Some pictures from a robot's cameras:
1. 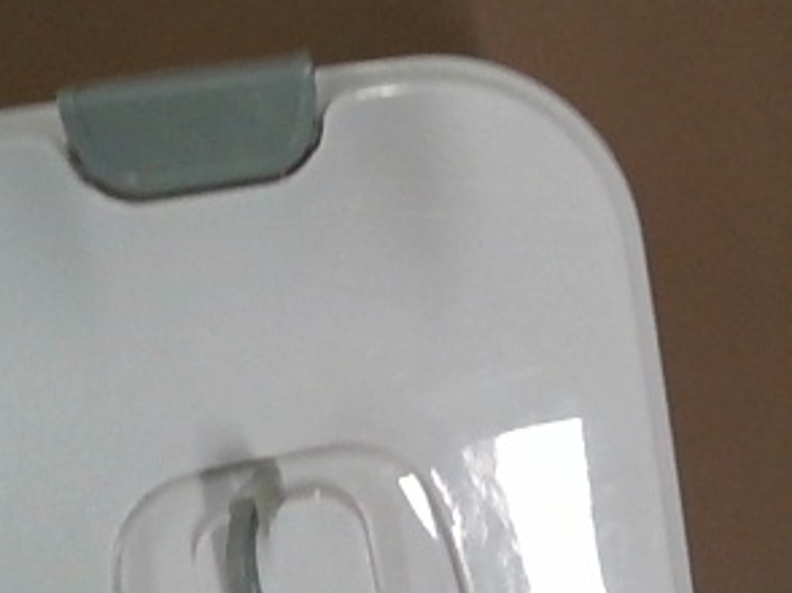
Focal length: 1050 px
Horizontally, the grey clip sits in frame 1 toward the left.
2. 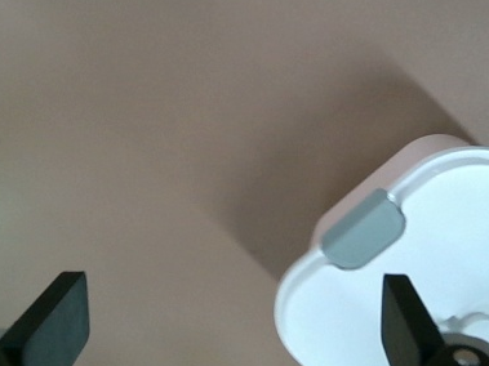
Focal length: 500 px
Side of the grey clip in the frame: right.
